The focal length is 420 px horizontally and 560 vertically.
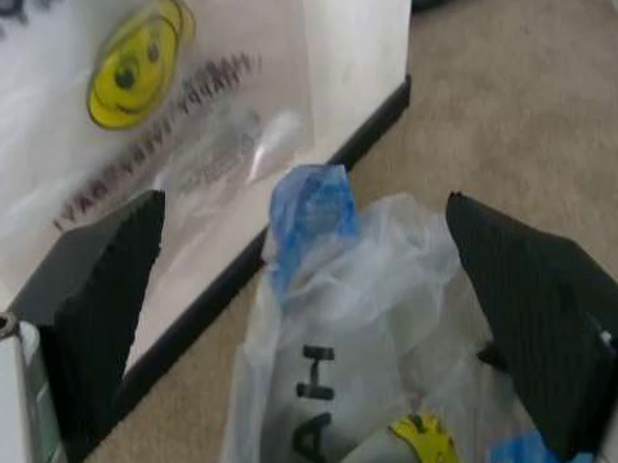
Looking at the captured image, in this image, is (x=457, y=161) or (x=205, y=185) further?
(x=457, y=161)

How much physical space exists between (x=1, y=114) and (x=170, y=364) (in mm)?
382

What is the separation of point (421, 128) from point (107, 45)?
642mm

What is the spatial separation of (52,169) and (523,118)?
0.811 metres

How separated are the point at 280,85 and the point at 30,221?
0.270 meters

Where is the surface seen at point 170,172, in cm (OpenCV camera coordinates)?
(-14.2, -4.6, 42.1)

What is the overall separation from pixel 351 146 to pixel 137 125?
46.3 cm

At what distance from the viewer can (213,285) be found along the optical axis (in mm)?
617

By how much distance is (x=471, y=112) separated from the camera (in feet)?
2.793

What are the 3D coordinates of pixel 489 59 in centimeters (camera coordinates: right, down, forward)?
(38.9, -27.9, 93.0)

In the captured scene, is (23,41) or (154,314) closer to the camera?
(23,41)

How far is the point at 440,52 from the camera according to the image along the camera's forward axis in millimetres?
958

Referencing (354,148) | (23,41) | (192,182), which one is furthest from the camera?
(354,148)

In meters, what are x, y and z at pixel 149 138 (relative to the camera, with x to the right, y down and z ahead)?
(-0.151, -0.066, 0.382)

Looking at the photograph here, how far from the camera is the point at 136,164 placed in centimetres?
37.6

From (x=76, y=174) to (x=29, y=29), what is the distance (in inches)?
3.63

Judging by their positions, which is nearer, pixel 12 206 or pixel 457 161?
pixel 12 206

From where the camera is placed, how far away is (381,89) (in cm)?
78.2

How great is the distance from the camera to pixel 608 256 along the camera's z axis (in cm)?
65.8

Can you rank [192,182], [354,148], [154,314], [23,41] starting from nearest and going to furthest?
1. [23,41]
2. [192,182]
3. [154,314]
4. [354,148]

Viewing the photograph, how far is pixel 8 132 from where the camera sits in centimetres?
28.6

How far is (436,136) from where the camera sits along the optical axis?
822mm

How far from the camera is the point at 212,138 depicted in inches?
17.68
